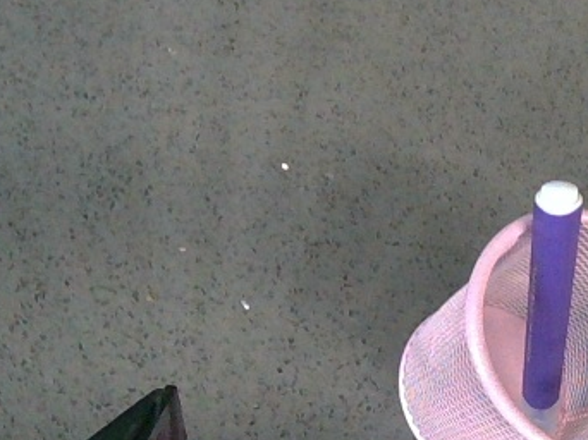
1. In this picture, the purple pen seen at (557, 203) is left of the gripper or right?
right
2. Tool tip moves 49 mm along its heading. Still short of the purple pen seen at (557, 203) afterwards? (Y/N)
Y
